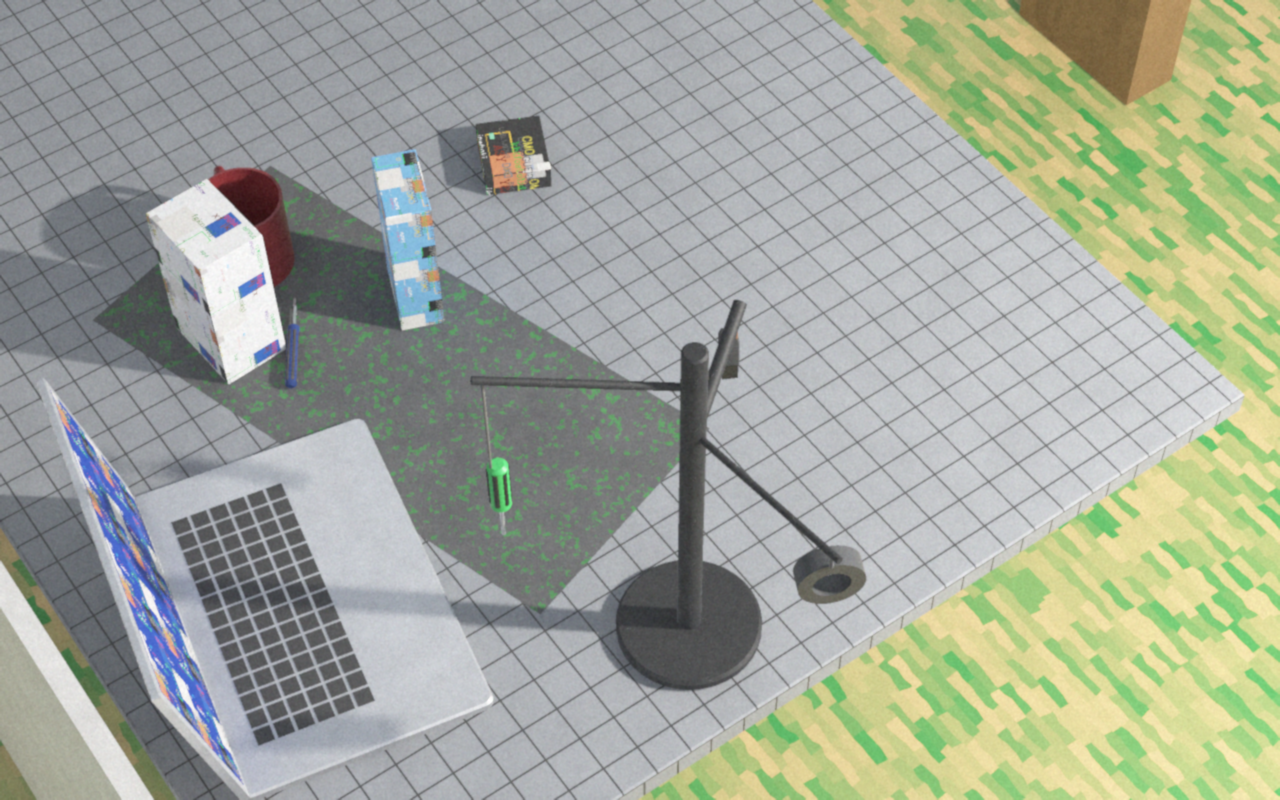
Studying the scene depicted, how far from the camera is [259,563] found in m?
2.126

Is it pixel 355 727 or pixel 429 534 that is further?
pixel 429 534

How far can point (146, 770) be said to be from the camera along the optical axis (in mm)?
3050

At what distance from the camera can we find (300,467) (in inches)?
86.37

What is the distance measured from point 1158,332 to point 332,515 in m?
0.858

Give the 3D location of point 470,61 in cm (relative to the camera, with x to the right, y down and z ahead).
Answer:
(-19.2, -38.3, 254.4)

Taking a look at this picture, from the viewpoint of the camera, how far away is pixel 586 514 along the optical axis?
2.173 m

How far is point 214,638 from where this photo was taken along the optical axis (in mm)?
2079

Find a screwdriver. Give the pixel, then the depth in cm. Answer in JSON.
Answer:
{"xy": [292, 350], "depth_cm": 228.0}

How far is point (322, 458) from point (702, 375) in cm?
56.4

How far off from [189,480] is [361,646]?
0.853ft

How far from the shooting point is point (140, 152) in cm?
246.3

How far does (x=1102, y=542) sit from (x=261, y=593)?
1.543 m

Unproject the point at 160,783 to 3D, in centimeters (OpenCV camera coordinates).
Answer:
(-64.7, 51.8, 303.8)

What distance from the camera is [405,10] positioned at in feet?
8.512

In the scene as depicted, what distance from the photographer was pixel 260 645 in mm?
2073

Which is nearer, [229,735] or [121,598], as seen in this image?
[121,598]

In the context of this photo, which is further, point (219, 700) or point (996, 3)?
point (996, 3)
